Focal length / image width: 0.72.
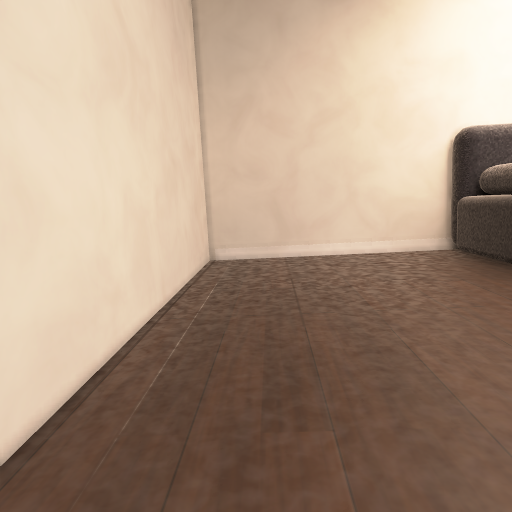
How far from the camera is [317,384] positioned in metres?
0.901

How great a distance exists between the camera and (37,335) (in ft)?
2.584

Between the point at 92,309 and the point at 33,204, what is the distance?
348 mm

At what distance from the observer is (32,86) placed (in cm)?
81.0

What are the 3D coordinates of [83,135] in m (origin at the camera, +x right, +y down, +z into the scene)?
(-0.470, -0.328, 1.025)

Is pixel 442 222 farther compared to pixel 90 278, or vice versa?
pixel 442 222

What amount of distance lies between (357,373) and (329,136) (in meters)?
2.225

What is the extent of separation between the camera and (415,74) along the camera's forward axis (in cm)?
272.0

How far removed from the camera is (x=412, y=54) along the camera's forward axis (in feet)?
8.864

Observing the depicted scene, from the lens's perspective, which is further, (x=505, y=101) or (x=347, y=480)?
(x=505, y=101)

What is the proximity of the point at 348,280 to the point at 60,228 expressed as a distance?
147.9 centimetres

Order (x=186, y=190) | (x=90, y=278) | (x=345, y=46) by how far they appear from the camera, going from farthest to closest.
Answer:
(x=345, y=46)
(x=186, y=190)
(x=90, y=278)

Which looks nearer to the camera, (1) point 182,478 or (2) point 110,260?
(1) point 182,478

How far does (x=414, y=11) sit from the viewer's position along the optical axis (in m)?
2.661

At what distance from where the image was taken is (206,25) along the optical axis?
272.5 centimetres

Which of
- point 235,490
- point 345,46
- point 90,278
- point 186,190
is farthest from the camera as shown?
point 345,46

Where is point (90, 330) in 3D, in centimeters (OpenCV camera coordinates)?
(-44.6, 20.1, 101.3)

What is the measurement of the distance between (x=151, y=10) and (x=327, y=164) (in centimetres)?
157.2

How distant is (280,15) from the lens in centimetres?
269.7

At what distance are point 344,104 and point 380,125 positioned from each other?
308 millimetres

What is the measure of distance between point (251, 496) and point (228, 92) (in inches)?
107.38

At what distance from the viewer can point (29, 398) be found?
0.753 meters

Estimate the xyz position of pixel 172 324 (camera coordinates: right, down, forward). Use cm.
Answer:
(-31.5, 25.8, 141.6)
